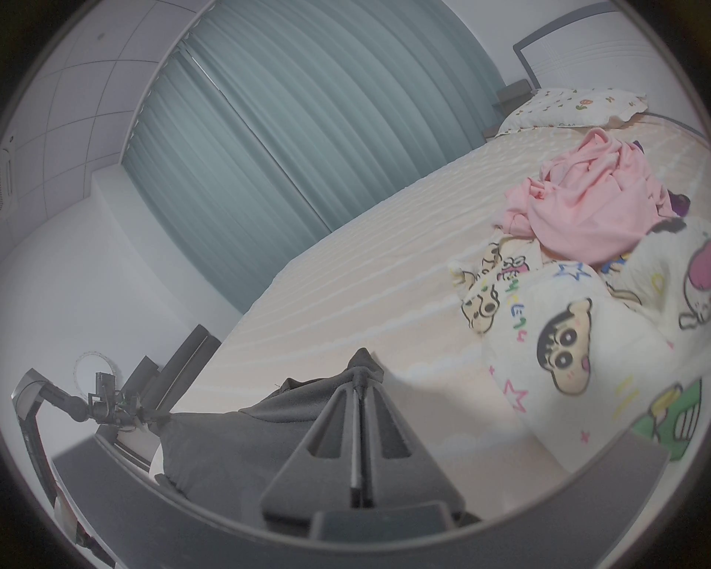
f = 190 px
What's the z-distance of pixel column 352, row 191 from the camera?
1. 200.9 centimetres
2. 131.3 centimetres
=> 2.
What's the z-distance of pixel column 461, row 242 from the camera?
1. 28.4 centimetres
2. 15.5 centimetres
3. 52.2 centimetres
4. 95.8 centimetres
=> 1.
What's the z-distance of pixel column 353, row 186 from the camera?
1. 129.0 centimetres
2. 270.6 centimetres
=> 1.
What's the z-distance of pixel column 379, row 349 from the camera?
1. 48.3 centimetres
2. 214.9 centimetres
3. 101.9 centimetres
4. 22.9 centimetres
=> 4.
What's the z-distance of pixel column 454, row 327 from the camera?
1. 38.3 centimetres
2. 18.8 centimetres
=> 2.
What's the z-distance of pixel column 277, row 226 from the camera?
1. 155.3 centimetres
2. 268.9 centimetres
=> 1.
